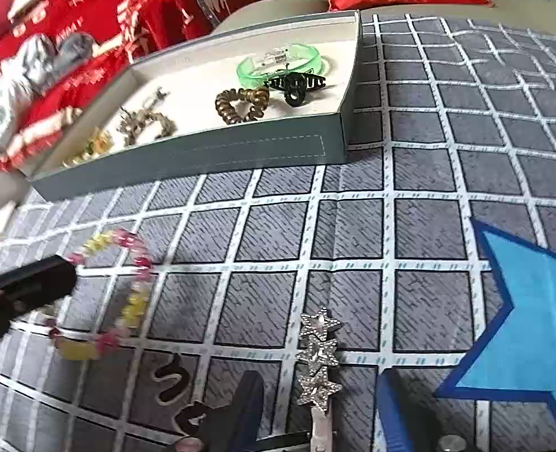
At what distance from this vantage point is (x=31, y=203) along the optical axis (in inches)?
12.16

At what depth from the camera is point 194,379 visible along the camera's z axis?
0.454 feet

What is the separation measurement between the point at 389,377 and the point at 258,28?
36.0 centimetres

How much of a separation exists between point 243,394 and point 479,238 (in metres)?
0.13

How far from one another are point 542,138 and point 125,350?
0.935 feet

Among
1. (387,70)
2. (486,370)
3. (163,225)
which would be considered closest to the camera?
(486,370)

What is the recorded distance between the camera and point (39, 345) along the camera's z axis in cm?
18.1

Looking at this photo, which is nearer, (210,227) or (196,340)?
(196,340)

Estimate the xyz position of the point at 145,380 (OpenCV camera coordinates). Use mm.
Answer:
(-66, 70, 144)

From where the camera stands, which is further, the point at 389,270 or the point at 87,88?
the point at 87,88

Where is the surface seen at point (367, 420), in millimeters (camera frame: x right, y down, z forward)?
(32, 70, 108)

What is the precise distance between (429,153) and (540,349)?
125 millimetres

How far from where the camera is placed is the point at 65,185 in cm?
26.3

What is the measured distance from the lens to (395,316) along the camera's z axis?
13.1 cm

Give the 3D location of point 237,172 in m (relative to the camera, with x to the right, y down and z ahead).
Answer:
(-0.026, -0.034, 0.219)

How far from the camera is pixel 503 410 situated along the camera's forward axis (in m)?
0.09

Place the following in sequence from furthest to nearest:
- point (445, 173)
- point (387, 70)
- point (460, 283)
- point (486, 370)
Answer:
point (387, 70)
point (445, 173)
point (460, 283)
point (486, 370)

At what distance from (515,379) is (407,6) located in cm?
81.9

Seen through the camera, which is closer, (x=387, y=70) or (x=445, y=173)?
(x=445, y=173)

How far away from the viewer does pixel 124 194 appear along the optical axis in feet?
0.81

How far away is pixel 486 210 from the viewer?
152 millimetres

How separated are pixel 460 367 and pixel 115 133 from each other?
1.163 ft

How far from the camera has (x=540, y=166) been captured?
0.16 m
